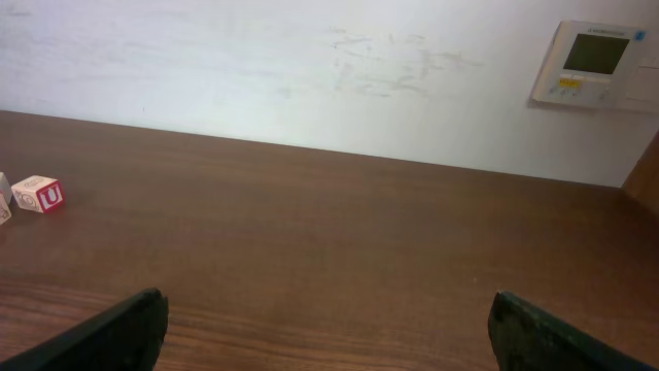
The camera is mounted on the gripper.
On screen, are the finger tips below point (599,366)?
No.
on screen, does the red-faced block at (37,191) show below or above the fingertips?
In the camera image, the red-faced block at (37,191) is above the fingertips.
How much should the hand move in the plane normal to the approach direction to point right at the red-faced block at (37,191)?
Aligning the claw with the red-faced block at (37,191) in the gripper's frame takes 323 mm left and 88 mm down.
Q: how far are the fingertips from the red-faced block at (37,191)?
Measured from the fingertips, the red-faced block at (37,191) is 422 mm away.
